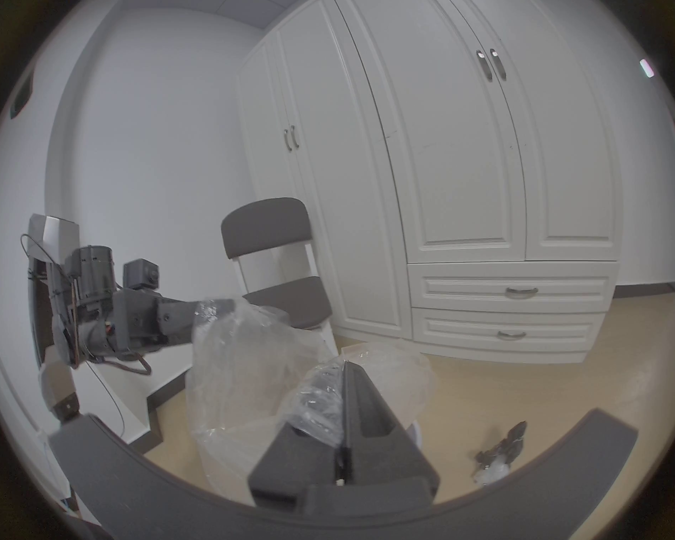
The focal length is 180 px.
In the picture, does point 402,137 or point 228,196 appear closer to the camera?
point 402,137

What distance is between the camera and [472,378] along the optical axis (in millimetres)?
551

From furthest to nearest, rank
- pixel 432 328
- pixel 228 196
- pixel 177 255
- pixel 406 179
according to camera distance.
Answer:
pixel 228 196
pixel 177 255
pixel 432 328
pixel 406 179

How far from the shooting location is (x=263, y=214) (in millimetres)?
721

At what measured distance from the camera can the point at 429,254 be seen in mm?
590

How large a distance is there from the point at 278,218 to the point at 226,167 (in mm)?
592

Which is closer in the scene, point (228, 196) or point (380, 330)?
point (380, 330)

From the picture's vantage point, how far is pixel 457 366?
630mm

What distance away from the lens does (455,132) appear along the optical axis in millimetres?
398

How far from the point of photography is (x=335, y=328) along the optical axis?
3.393ft

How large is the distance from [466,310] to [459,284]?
11.2 cm

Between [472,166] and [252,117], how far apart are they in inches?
42.41

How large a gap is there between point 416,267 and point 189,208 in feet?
3.837

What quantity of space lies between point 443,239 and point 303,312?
1.614 ft

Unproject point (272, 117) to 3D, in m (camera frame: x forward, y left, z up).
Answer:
(0.708, 0.317, 0.744)

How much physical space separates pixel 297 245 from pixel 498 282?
88.3 cm

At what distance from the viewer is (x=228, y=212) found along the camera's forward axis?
3.208 feet

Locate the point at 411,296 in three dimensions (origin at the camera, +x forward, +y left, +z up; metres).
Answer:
(0.685, -0.288, -0.102)

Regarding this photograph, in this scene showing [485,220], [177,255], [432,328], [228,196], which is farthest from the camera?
[228,196]

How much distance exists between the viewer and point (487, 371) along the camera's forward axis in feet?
1.798

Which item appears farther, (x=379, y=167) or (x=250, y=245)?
(x=250, y=245)

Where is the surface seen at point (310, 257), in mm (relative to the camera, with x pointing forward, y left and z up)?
(799, 119, 53)

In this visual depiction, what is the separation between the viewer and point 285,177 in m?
0.810
